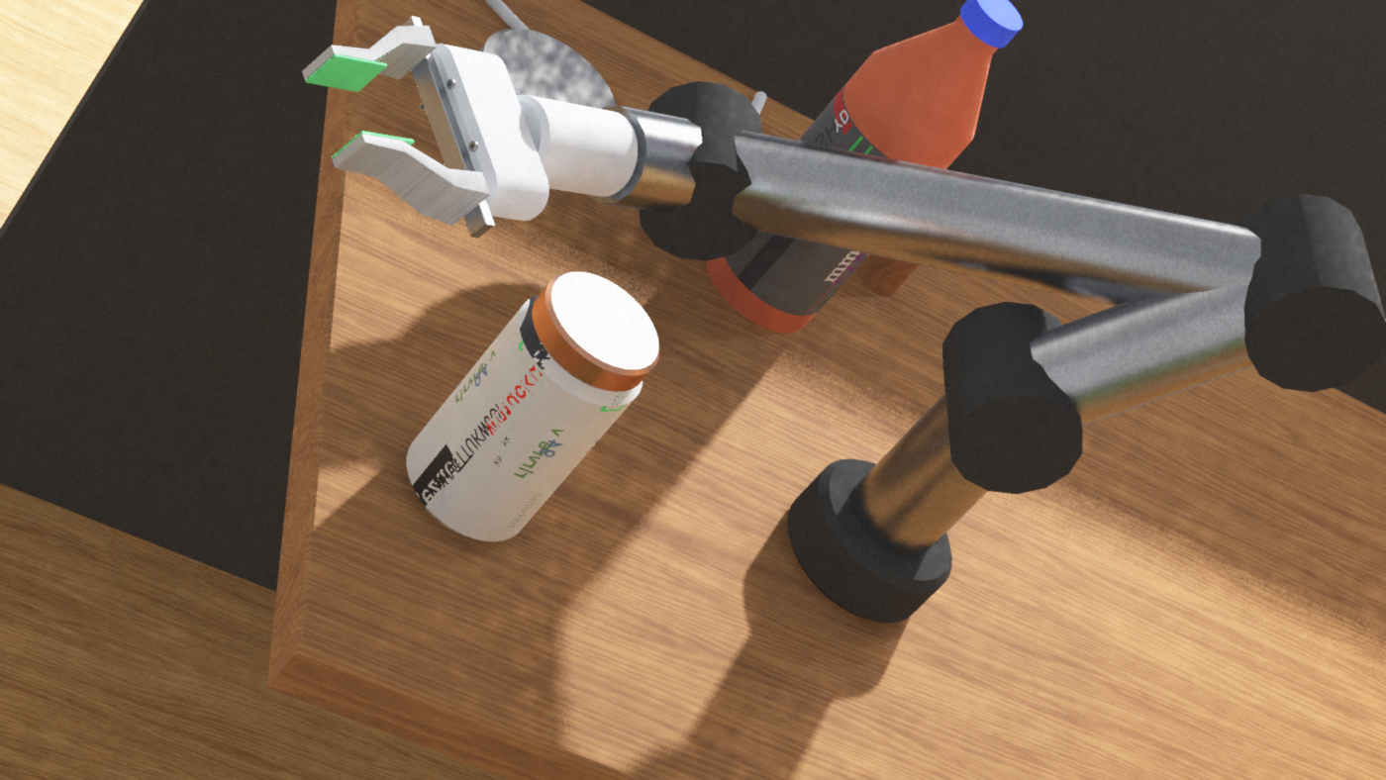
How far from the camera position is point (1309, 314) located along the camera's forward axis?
1.25 m

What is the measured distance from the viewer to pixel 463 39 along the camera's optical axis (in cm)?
151.9

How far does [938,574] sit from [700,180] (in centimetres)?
23.0

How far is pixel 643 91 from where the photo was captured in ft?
5.22

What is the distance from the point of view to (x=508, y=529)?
124.8cm

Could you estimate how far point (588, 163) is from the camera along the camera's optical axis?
132.5cm

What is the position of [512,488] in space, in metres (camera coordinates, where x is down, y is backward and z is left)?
(0.044, -1.224, 0.080)

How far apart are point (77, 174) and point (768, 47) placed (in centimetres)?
52.3

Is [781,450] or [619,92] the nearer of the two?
[781,450]

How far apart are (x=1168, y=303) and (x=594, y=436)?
0.931 feet

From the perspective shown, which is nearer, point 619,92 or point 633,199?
point 633,199

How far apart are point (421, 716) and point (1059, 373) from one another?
347 millimetres

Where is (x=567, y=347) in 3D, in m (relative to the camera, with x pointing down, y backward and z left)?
(-0.018, -1.178, 0.053)

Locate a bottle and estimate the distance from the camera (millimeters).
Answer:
(881, 119), 1420 millimeters

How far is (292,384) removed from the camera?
220.6cm

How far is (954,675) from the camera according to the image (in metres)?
1.40

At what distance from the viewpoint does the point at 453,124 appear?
1.27 meters
